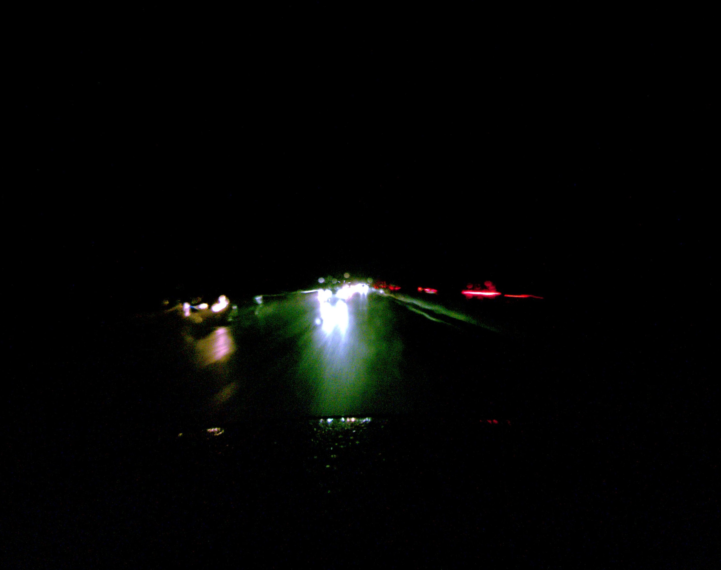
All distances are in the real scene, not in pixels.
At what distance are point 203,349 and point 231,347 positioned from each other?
30.2 inches

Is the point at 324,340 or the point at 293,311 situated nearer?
the point at 324,340

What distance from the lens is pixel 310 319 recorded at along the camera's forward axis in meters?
13.0

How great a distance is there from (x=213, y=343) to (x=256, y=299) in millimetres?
7539

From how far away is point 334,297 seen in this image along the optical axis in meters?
28.8

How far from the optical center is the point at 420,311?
13.9 meters

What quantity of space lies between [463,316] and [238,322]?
10.7 metres

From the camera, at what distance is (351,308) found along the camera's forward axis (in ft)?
60.8

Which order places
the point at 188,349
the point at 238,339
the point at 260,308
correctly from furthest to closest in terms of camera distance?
the point at 260,308 → the point at 238,339 → the point at 188,349

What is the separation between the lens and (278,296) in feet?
147

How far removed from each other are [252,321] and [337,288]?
17.9 metres

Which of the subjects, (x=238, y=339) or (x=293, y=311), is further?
(x=293, y=311)

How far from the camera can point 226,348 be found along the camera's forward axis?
7.34 m

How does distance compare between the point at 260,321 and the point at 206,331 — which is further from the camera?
the point at 260,321

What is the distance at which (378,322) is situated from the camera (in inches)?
439

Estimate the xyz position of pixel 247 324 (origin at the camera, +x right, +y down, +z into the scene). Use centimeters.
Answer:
(-529, 172, 1172)

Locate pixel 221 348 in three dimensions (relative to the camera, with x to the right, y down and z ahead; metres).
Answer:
(-4.01, 1.74, 7.23)

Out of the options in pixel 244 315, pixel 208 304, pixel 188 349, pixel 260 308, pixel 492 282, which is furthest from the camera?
pixel 492 282

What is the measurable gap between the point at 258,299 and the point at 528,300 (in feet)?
61.1

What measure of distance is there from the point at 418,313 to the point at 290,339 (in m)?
7.79

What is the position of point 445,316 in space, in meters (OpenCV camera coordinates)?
(3.32, 1.15, 10.03)

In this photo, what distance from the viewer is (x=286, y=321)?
1249cm

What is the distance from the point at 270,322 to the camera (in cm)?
1254
